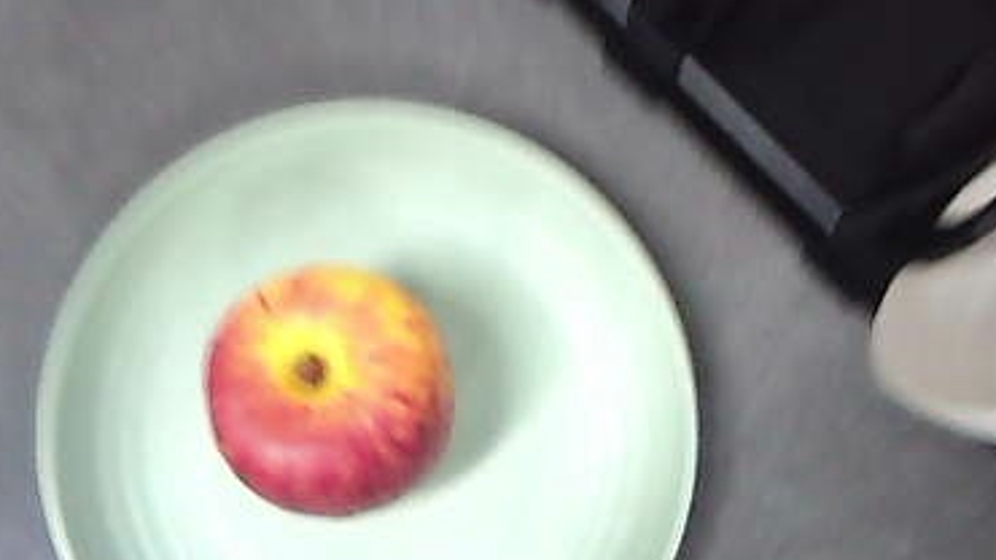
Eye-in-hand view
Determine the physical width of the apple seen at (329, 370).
~6.6 cm
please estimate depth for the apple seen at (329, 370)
~32.1 cm
